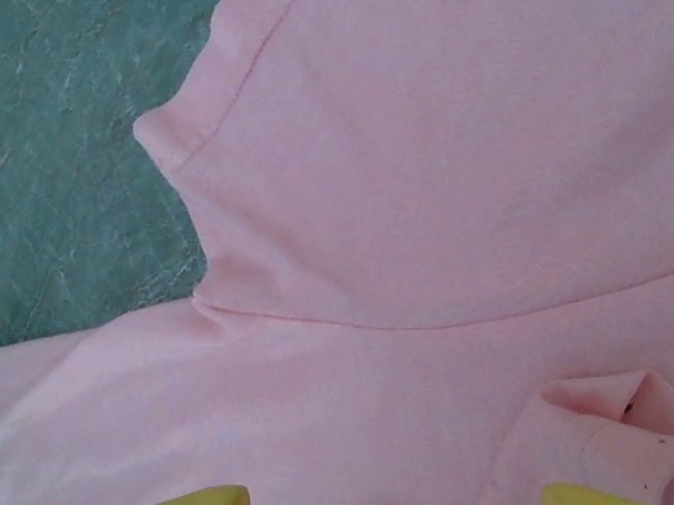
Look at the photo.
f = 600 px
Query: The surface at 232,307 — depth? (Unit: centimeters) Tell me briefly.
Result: The distance from the camera to the surface at 232,307 is 21.2 cm.
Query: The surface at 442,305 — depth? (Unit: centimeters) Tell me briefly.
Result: The distance from the camera to the surface at 442,305 is 16.5 cm.
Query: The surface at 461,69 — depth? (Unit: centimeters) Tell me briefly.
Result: The distance from the camera to the surface at 461,69 is 16.1 cm.
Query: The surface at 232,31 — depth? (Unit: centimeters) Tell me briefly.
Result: The distance from the camera to the surface at 232,31 is 21.0 cm.
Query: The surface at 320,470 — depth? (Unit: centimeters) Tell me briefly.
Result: The distance from the camera to the surface at 320,470 is 19.1 cm.
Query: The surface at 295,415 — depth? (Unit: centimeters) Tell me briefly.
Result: The distance from the camera to the surface at 295,415 is 19.7 cm.
